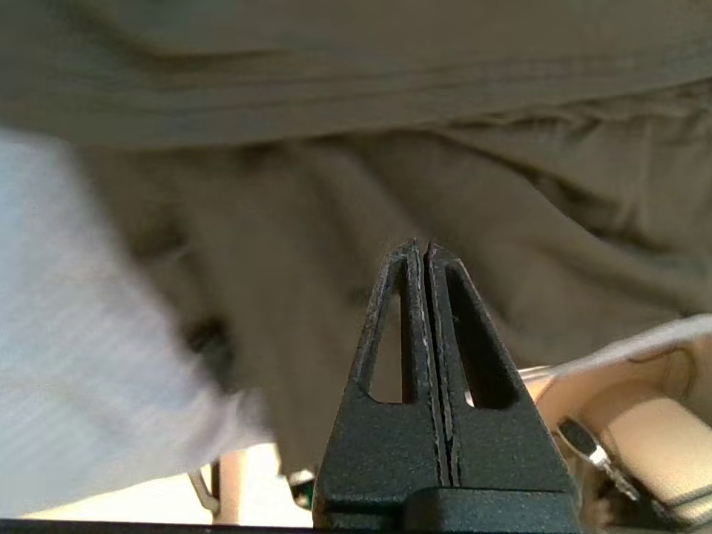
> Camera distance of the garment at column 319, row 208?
20.3 centimetres.
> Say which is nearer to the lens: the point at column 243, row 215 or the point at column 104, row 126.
The point at column 104, row 126.
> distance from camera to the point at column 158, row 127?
16.6 centimetres.
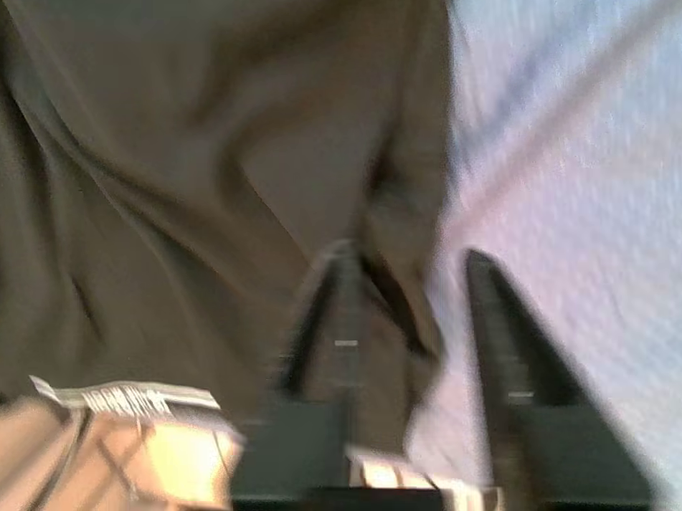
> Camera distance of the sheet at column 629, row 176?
15.8 centimetres.
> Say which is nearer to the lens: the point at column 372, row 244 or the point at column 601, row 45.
The point at column 601, row 45.
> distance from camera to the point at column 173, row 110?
19.6 centimetres.
